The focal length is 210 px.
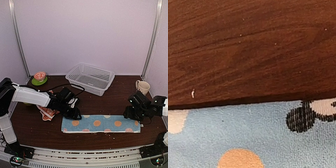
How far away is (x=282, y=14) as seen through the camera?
19.0cm

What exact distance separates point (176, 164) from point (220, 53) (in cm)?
12.4

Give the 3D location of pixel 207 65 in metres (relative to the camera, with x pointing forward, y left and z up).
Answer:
(0.208, 0.044, 0.019)

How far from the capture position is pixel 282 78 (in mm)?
183

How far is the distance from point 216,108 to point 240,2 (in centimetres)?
10.9

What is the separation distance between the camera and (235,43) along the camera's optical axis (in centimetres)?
20.1

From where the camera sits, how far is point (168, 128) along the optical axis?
0.207 metres

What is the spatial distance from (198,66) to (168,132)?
76 millimetres

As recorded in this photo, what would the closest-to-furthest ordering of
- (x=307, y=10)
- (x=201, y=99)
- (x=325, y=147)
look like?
1. (x=325, y=147)
2. (x=307, y=10)
3. (x=201, y=99)

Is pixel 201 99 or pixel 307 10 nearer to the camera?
pixel 307 10

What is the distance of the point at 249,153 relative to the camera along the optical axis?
17.7cm

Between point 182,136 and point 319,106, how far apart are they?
0.445 ft

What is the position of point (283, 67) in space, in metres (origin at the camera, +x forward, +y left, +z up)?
(0.184, -0.028, 0.015)

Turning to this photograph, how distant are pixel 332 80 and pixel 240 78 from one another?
8.3cm

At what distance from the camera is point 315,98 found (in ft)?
0.565

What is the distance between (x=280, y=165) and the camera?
0.167 m

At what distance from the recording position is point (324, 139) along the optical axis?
0.517ft

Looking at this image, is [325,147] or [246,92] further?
[246,92]

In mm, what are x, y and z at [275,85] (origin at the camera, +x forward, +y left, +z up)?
(184, -21, -2)

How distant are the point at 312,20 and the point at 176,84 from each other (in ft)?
0.500

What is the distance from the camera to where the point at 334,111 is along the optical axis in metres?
0.159

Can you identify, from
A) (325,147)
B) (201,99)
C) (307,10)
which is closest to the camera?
(325,147)

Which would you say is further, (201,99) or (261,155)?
(201,99)
